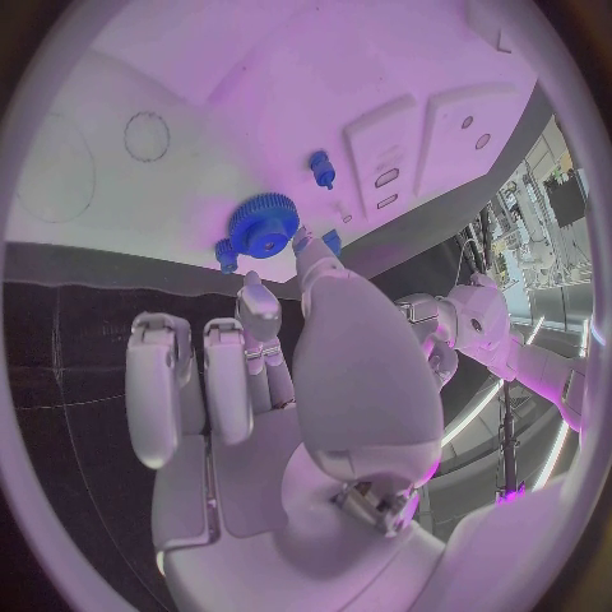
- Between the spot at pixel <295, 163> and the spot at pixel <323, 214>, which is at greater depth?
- The spot at pixel <323, 214>.
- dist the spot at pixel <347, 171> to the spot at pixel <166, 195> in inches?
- 5.1 inches.
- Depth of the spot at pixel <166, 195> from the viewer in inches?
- 3.1 inches.
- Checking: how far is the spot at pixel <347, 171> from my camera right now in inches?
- 4.7 inches.
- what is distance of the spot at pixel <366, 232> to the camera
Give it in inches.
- 9.4 inches.
